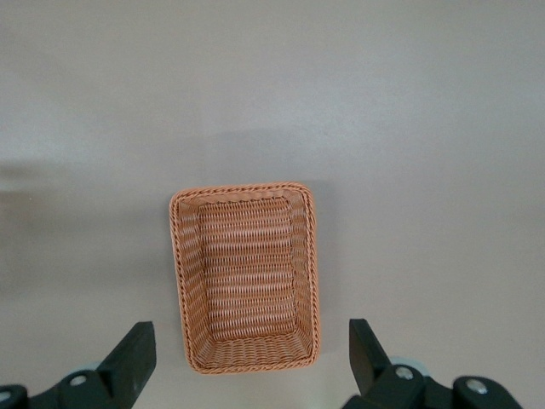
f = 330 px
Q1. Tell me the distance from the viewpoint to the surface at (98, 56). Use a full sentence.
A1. The surface at (98, 56) appears at a camera distance of 57.0 cm.

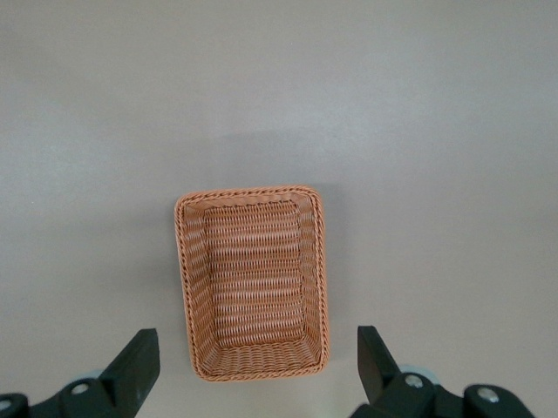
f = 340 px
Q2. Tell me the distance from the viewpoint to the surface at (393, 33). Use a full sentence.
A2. The surface at (393, 33) appears at a camera distance of 56.6 cm.

